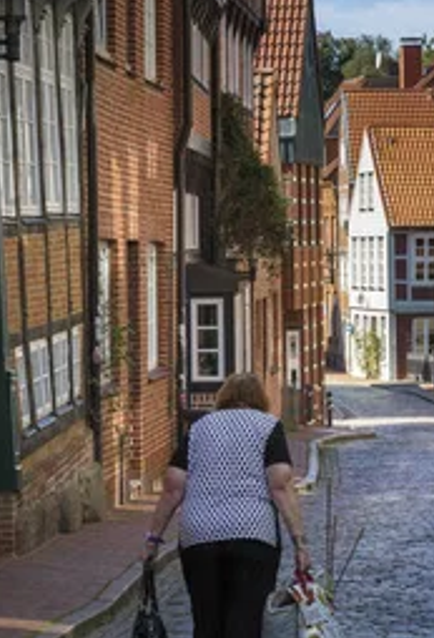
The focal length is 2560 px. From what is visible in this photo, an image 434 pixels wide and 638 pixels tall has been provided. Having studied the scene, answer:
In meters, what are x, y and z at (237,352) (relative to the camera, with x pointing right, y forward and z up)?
(0.27, 34.88, -0.46)

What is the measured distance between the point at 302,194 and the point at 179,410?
86.9 feet

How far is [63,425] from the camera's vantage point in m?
22.8

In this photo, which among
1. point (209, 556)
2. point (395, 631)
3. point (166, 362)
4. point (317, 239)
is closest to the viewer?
point (209, 556)

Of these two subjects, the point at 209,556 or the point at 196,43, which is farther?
the point at 196,43

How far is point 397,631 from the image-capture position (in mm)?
16942

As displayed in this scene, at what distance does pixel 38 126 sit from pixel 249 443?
10.9 meters

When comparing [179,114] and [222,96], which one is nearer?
[179,114]

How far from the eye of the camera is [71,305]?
77.1 feet

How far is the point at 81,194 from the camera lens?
24264mm

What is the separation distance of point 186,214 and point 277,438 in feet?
75.2

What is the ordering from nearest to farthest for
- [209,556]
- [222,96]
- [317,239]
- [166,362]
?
[209,556]
[166,362]
[222,96]
[317,239]

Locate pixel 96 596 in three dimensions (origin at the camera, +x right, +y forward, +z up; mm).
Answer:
(-805, 17235, -1848)

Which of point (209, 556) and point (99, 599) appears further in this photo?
point (99, 599)

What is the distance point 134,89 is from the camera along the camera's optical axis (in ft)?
92.7

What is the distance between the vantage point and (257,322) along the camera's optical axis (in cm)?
4482

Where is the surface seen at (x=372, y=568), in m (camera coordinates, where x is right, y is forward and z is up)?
(1.33, 22.05, -2.13)

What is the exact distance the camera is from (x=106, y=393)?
25648mm

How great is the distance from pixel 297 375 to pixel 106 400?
30374 mm

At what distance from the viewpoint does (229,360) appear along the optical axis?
35.0 metres

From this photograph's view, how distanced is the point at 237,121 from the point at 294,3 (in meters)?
14.3

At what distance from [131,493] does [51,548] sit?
25.5 ft

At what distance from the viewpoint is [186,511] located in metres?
11.2
